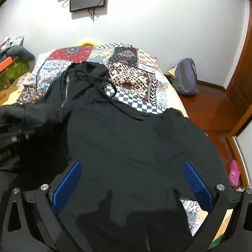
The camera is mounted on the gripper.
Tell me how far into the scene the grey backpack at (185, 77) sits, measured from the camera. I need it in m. 1.157 meters
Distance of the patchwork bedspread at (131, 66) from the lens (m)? 0.489 meters
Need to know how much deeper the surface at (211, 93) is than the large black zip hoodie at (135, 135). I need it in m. 1.074 meters
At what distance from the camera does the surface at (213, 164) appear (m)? 0.230 meters
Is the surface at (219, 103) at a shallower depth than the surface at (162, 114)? no
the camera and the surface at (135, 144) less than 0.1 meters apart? no
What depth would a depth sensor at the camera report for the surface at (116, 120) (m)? 0.291 meters
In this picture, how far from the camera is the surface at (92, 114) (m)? 0.285 meters
